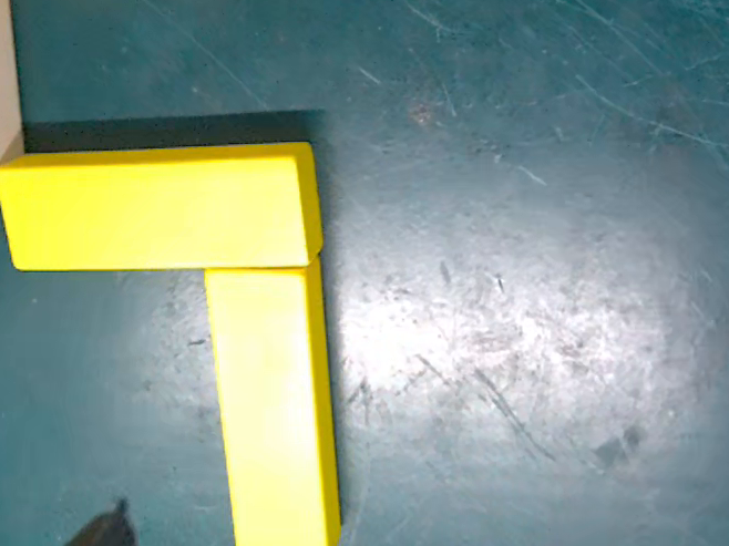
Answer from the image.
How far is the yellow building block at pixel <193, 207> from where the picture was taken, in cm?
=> 20.1 cm.
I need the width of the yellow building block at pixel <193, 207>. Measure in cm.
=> 3.1 cm.
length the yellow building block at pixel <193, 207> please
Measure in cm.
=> 9.0 cm.
